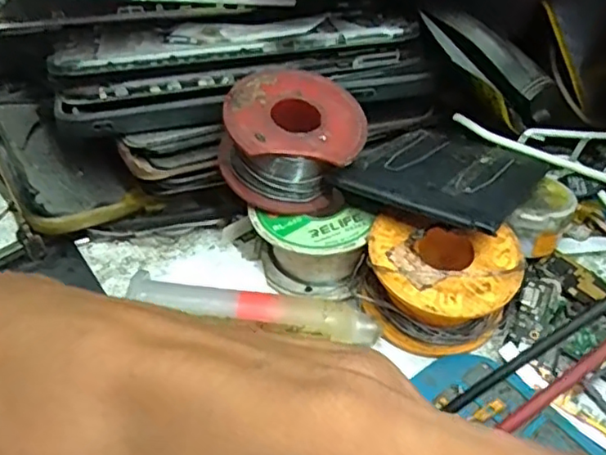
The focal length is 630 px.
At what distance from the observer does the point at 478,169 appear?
240mm

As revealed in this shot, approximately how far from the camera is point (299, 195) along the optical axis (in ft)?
0.778

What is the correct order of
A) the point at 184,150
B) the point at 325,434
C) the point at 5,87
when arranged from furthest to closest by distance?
1. the point at 5,87
2. the point at 184,150
3. the point at 325,434

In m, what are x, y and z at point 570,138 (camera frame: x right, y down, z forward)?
(0.117, -0.039, 0.273)

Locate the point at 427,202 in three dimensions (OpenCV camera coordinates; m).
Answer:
(0.042, -0.008, 0.212)

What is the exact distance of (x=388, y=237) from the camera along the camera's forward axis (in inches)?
8.74

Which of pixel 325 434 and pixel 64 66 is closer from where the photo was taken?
pixel 325 434

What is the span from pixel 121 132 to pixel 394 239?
0.113m

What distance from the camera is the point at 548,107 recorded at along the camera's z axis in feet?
0.893

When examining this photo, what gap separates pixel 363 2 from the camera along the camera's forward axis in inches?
11.76

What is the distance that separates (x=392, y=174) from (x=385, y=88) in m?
0.050

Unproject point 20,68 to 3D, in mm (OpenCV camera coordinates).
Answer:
(-136, -77, 301)

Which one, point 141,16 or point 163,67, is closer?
point 163,67

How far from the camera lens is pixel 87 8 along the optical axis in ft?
0.894

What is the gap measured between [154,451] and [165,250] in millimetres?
157

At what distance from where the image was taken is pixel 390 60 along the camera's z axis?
0.270 meters

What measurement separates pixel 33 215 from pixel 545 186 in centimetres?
20.3

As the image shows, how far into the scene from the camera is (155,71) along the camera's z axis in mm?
248

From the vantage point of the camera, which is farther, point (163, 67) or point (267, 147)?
point (163, 67)

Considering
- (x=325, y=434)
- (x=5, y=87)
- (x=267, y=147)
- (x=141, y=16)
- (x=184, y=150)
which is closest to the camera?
(x=325, y=434)

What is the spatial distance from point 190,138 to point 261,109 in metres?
0.035

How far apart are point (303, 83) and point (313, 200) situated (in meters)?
0.045

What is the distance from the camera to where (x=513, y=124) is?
0.267 meters
